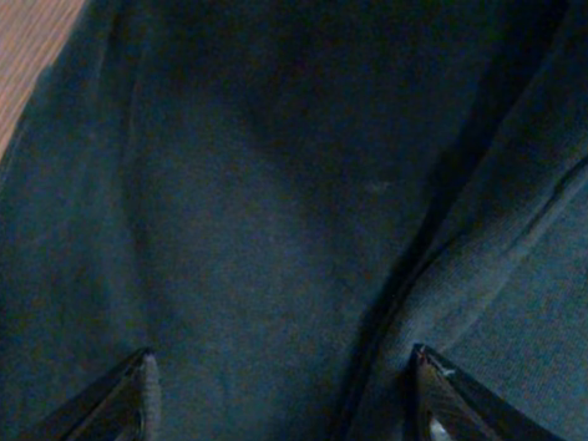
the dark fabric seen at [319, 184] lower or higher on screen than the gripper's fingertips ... higher
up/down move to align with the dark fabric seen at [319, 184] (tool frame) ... 3.2 cm up
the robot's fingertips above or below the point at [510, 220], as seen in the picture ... below
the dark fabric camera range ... 11.4 cm
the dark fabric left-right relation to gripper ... right
